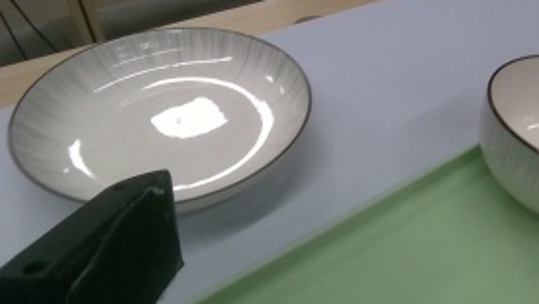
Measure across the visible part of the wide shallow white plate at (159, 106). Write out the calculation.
Real span ≈ 17.5 cm
Edge pixels: (10, 119), (306, 119)
Apparent span = 306 - 10 = 296 px
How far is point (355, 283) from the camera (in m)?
0.216
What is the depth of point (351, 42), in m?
0.395
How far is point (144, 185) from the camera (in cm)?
7.8
